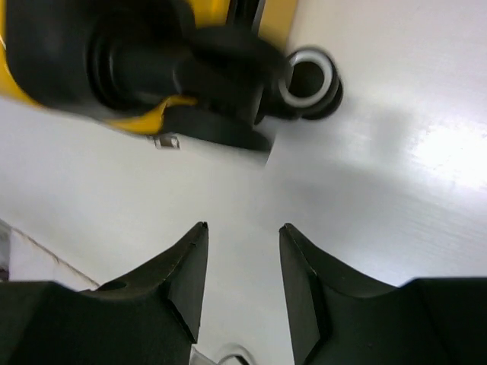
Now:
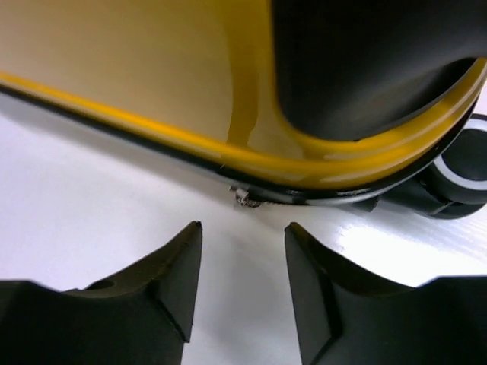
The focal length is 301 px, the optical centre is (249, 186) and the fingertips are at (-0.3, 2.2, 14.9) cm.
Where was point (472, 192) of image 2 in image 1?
[313, 105]
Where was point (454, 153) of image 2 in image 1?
[293, 86]
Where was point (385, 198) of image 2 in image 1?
[267, 114]
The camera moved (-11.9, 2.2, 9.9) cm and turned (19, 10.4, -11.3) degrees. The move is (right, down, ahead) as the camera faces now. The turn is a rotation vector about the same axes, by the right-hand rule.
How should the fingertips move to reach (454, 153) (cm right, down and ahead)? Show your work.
Match in image 1: (293, 86)
Lens distortion: small
Without the rotation = (293, 86) rotated by (-19, -10.4, 11.3) degrees = (245, 194)
Parallax in x = 245 - 454 = -209 px
Pixels from centre = 245 - 249 = -4 px
Depth = (focal length * move right - pixels from centre * move ahead) / parallax = (301 * (-11.9) - (-4) * 9.9) / (-209) = (-3581.9 - (-39.6)) / (-209) = -3542.3 / (-209) = 16.9 cm
Right of the camera ≈ 11.7 cm
Down from the camera ≈ -1.8 cm
Offset = (right, down, depth) - fingertips = (11.7, -1.8, 16.9) - (-0.3, 2.2, 14.9) = (12.0, -4.0, 2.0) cm
If I closed now, would that point be between the fingertips? no
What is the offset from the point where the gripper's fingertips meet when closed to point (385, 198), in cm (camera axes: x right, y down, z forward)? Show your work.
Match in image 1: (267, 114)
Lens distortion: small
Without the rotation = (267, 114) rotated by (-19, -10.4, 11.3) degrees = (216, 214)
Parallax in x = 216 - 385 = -169 px
Pixels from centre = 216 - 249 = -33 px
Depth = (focal length * move right - pixels from centre * move ahead) / parallax = (301 * (-11.9) - (-33) * 9.9) / (-169) = (-3581.9 - (-326.7)) / (-169) = -3255.2 / (-169) = 19.3 cm
Right of the camera = (x - centre x) * depth / focal length = (385 - 249) * 19.3 / 301 = 8.7 cm
Down from the camera = (y - centre y) * depth / focal length = (198 - 186) * 19.3 / 301 = 0.8 cm
Offset = (right, down, depth) - fingertips = (8.7, 0.8, 19.3) - (-0.3, 2.2, 14.9) = (9.0, -1.4, 4.4) cm
If I closed now, would that point be between the fingertips? no
